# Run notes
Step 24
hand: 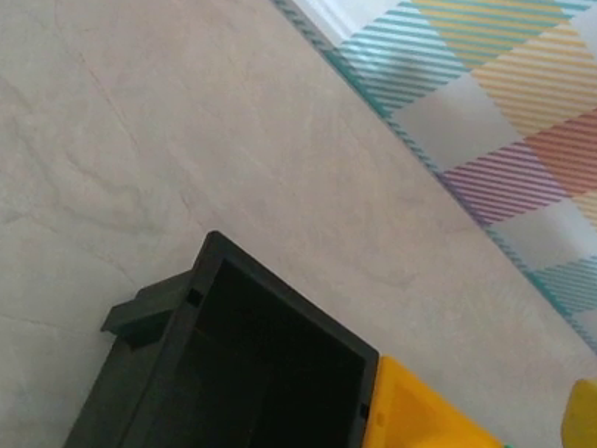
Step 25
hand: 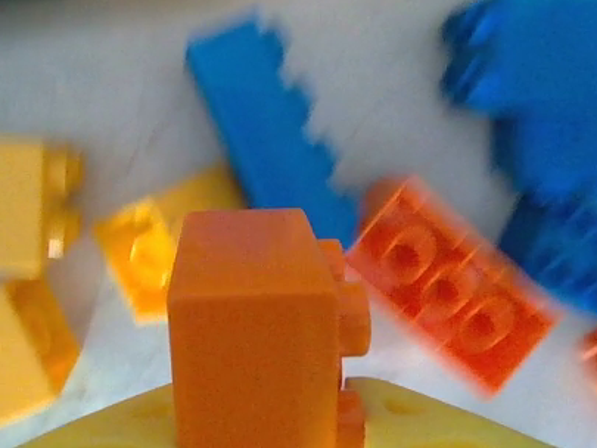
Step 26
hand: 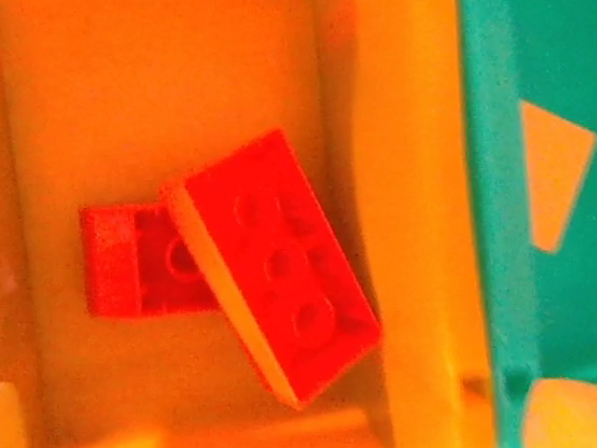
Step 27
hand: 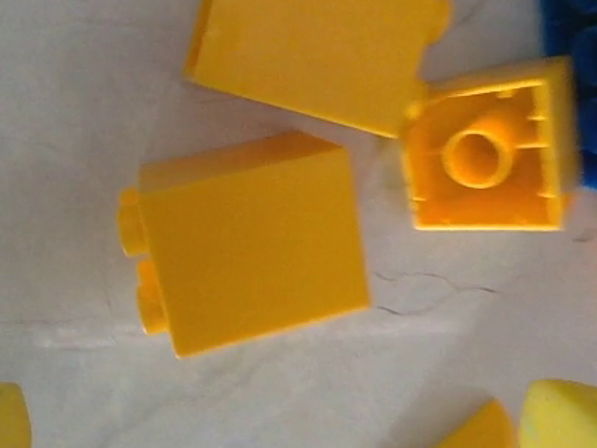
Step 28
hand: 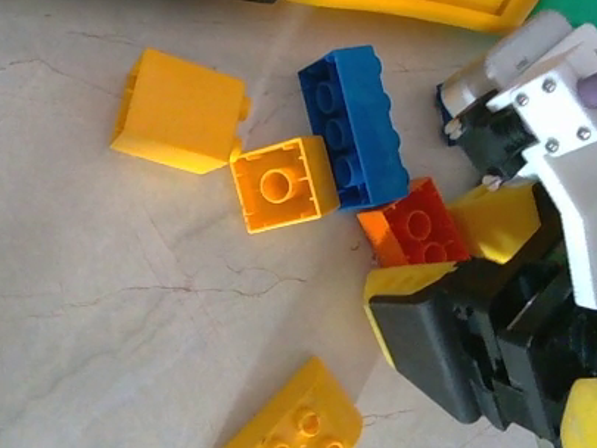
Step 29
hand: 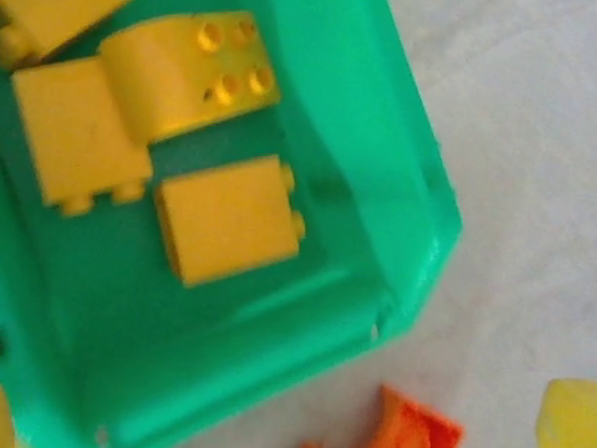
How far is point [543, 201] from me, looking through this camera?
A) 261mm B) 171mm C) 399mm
A)
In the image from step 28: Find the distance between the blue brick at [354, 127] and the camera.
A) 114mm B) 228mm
B)
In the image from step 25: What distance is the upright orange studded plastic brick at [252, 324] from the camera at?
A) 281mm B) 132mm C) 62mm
C)
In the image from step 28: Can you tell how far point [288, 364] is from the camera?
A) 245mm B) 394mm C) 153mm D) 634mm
A)
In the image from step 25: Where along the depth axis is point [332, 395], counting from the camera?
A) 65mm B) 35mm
A)
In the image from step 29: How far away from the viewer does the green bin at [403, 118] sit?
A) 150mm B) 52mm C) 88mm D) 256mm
A)
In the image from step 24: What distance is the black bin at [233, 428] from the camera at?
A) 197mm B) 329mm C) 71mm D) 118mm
B)
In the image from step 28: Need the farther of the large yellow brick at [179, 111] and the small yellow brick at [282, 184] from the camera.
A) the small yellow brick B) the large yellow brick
A)
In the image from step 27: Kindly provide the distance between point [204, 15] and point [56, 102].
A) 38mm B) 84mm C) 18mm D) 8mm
A)
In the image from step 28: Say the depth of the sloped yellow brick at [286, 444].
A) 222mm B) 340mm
A)
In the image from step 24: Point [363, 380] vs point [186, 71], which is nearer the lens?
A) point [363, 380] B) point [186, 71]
A)
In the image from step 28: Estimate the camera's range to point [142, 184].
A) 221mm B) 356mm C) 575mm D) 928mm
A)
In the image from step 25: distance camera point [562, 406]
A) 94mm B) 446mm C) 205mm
C)
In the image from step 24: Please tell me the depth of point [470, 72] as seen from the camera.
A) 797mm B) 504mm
B)
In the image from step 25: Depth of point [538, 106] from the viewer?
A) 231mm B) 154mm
B)
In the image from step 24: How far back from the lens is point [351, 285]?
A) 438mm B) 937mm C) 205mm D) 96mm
A)
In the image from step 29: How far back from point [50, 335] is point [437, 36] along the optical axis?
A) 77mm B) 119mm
A)
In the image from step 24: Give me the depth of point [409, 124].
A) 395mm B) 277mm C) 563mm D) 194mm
C)
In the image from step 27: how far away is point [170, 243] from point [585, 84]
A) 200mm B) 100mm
B)
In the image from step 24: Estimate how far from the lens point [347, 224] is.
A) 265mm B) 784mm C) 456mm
C)
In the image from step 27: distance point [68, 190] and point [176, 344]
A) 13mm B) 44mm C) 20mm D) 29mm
B)
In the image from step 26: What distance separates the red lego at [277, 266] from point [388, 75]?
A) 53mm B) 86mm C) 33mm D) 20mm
A)
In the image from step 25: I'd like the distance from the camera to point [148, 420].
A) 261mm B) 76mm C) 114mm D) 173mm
B)
